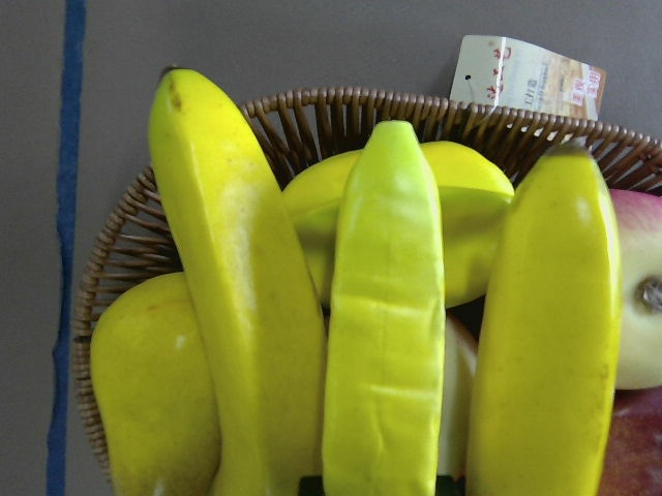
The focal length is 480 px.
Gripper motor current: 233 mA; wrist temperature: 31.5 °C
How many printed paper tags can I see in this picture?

There is one printed paper tag.

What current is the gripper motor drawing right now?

The gripper motor is drawing 233 mA.

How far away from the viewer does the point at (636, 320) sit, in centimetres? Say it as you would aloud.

Sixteen centimetres

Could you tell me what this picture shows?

It is a close view from above of a wicker basket holding yellow and reddish fruit, with a long ridged yellow-green piece in the middle, a printed tag behind the rim and a blue strip on the grey surface to the left.

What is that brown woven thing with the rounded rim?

It is a wicker basket.

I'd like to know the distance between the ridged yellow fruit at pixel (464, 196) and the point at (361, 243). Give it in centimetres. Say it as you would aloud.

Five centimetres

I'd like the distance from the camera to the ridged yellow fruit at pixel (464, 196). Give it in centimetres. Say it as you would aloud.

Seventeen centimetres

